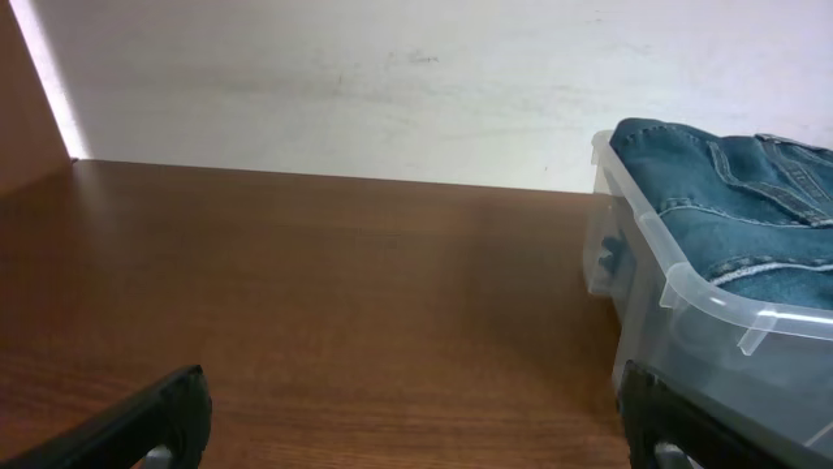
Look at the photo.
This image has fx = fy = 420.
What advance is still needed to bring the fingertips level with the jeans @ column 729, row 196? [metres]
0.195 m

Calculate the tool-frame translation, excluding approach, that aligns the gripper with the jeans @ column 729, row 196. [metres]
right: 0.211 m, down: 0.028 m

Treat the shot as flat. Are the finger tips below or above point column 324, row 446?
above

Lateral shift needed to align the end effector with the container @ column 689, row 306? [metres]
right: 0.131 m

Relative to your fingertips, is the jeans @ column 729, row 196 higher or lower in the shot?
higher

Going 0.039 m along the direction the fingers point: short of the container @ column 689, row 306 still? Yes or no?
yes

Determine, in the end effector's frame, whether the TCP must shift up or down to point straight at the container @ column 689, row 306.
down

